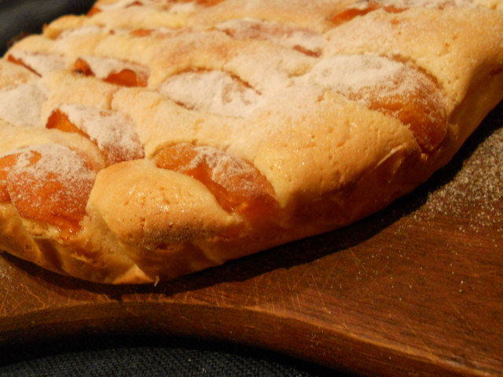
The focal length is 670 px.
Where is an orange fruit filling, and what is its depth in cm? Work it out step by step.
Pixel: (224, 178)
Edge pixels: (163, 148), (276, 208)
Size in pixels = sqrt((276 - 163)**2 + (208 - 148)**2) = 128 px
True size ~ 3.5 cm
Depth = focal length * true size / size in pixels = 670 * 3.5 / 128 = 18.3 cm
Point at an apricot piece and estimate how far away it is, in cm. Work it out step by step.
Pixel: (388, 92)
Edge pixels: (322, 59), (446, 122)
Size in pixels = sqrt((446 - 322)**2 + (122 - 59)**2) = 139 px
True size ~ 4.0 cm
Depth = focal length * true size / size in pixels = 670 * 4.0 / 139 = 19.3 cm
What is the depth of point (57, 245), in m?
0.184
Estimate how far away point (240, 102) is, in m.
0.202
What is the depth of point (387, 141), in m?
0.185
